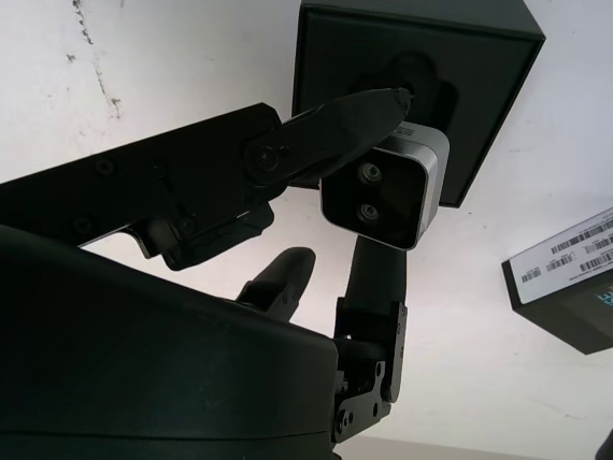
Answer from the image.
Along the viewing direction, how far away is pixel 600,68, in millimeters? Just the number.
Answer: 188
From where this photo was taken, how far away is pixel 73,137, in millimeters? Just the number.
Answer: 257
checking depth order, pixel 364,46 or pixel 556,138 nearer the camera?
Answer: pixel 364,46
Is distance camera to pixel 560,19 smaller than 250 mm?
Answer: Yes
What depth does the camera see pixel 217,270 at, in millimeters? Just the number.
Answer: 339
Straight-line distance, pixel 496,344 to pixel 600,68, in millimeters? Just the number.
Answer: 270
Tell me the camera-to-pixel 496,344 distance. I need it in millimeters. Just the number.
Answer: 386
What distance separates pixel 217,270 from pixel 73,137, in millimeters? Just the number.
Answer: 140
